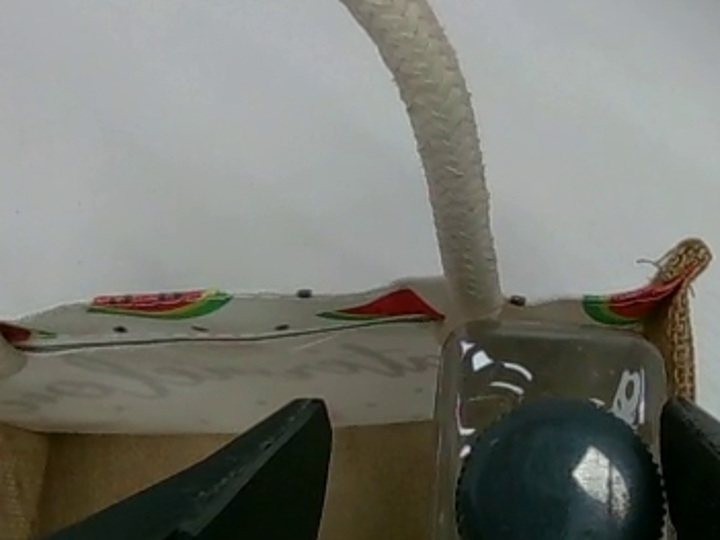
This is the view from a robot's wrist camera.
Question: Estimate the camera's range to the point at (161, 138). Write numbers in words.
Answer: three hundred seventy-two millimetres

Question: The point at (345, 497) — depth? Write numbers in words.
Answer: three hundred one millimetres

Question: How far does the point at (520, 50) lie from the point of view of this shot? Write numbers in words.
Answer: three hundred seventy-two millimetres

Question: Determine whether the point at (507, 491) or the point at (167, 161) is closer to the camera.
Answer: the point at (507, 491)

